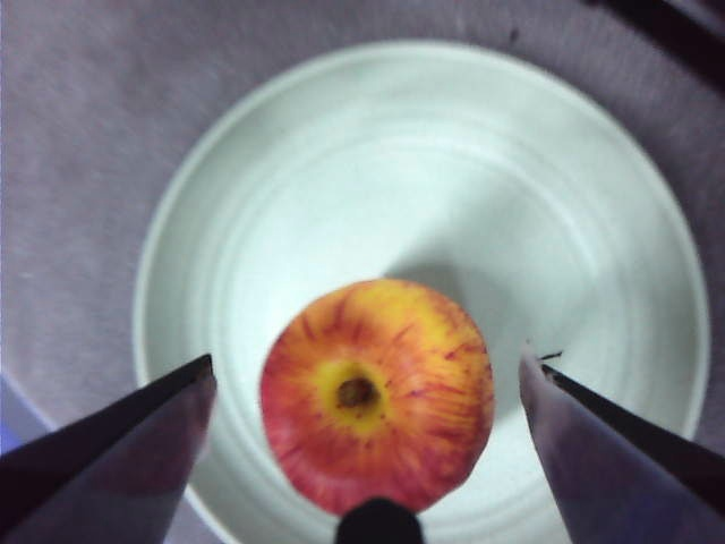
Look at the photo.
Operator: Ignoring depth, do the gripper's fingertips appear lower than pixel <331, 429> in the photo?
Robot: no
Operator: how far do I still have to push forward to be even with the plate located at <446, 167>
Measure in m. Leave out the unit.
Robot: 0.081
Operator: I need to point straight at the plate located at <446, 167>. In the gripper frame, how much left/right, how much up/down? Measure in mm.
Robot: 29 right; 39 up
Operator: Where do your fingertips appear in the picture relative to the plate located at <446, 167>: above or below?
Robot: below
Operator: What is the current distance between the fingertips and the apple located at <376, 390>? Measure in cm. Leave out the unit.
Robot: 0.8
